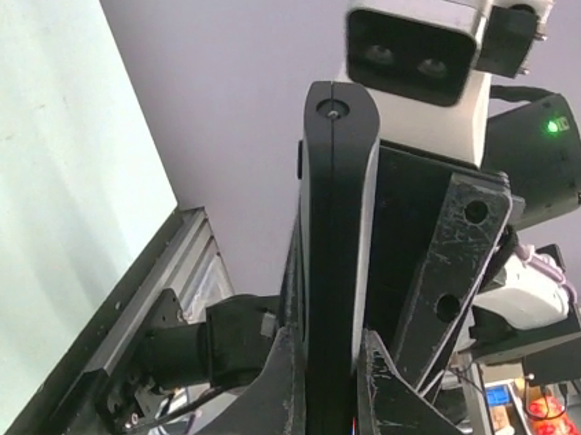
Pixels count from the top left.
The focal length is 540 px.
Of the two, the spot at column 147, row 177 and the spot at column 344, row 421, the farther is the spot at column 147, row 177.
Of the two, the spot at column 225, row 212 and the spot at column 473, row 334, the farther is the spot at column 225, row 212.
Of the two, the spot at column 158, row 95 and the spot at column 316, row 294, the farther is the spot at column 158, row 95.
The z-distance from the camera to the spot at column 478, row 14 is 6.4 inches.
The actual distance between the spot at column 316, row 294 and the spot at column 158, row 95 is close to 27.8 inches.
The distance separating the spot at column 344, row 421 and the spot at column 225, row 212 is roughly 28.5 inches.
